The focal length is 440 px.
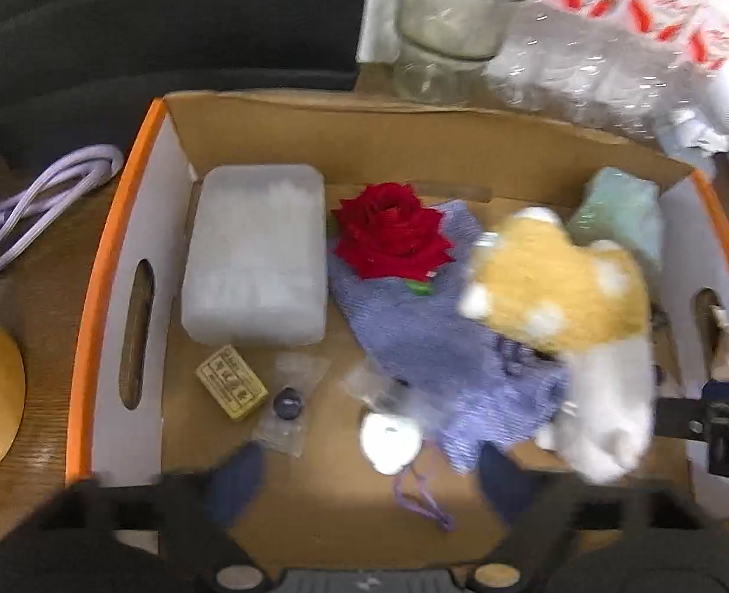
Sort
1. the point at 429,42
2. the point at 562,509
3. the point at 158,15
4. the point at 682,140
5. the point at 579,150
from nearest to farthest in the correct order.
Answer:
the point at 562,509, the point at 158,15, the point at 579,150, the point at 429,42, the point at 682,140

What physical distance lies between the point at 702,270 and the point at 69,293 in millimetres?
384

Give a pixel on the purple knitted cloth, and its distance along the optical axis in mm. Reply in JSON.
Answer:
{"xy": [419, 324], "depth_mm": 212}

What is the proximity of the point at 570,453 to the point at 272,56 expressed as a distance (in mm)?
247

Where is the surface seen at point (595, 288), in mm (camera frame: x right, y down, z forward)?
(103, -5, 177)

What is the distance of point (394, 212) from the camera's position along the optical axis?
0.673 feet

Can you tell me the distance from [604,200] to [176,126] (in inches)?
9.17

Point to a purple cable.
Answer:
(14, 205)

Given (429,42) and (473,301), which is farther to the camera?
(429,42)

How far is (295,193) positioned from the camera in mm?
204

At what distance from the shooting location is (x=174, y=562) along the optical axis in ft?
0.182

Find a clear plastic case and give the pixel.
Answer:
[257, 253]

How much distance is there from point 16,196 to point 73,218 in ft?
0.186

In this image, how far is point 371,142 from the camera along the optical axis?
0.225 meters

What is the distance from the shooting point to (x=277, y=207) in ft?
0.652

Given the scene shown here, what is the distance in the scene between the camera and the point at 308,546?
0.173 m

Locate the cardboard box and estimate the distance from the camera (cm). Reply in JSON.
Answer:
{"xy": [138, 229], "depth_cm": 17.2}

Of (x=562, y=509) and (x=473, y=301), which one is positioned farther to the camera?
(x=473, y=301)

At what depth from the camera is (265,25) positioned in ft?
0.610

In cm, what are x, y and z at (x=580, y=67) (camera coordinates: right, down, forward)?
(16.3, -18.1, 27.6)

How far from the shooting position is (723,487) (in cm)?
17.6
